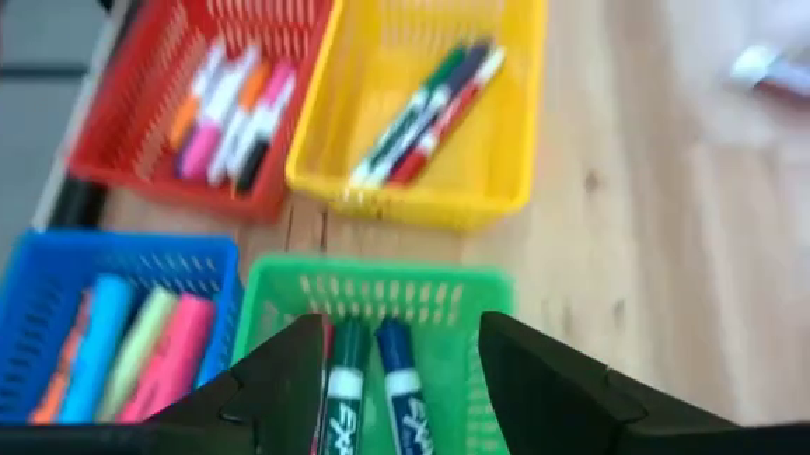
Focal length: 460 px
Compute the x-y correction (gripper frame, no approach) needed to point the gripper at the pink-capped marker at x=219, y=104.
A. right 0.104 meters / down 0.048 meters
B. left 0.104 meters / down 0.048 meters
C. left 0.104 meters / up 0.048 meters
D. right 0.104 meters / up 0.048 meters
C
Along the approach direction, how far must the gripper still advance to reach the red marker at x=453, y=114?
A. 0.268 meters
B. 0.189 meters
B
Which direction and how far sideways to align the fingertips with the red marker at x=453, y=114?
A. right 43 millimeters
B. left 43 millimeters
A
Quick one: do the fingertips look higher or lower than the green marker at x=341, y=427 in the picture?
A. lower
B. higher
B
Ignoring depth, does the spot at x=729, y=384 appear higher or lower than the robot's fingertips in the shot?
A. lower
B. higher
A
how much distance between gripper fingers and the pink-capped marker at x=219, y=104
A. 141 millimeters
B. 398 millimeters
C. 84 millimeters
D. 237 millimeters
D
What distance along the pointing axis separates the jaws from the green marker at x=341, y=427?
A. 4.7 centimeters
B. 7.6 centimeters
B
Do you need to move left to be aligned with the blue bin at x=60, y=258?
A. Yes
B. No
A
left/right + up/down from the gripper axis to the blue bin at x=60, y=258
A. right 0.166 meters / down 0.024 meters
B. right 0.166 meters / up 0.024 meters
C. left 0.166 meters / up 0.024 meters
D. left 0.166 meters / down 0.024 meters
D
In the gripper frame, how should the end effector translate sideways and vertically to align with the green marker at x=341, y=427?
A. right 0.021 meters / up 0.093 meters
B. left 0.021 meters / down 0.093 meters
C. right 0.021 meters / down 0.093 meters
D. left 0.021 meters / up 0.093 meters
B
